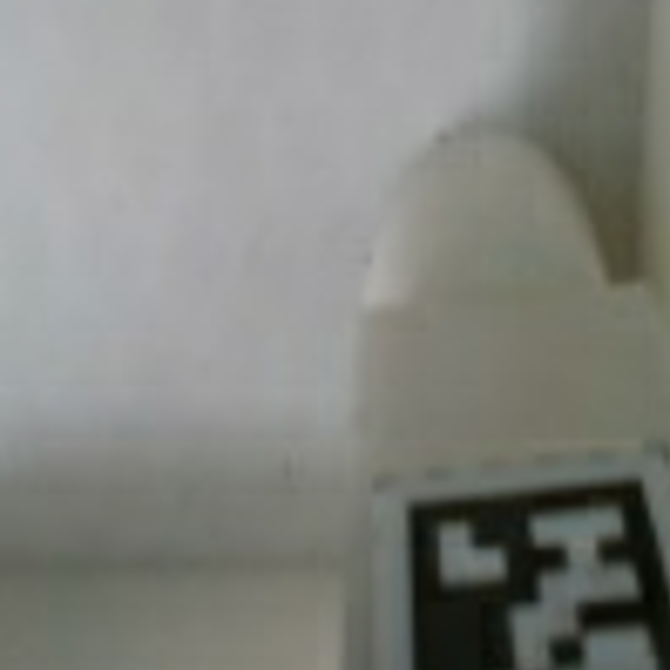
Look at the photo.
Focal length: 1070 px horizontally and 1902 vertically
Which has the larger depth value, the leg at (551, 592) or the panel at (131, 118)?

The panel

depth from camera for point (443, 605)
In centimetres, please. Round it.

Approximately 8 cm

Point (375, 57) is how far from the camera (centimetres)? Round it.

Approximately 13 cm

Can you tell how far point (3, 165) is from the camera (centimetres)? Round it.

Approximately 13 cm

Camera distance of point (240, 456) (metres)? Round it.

Approximately 0.14 m

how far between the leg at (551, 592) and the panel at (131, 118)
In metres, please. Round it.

Approximately 0.07 m

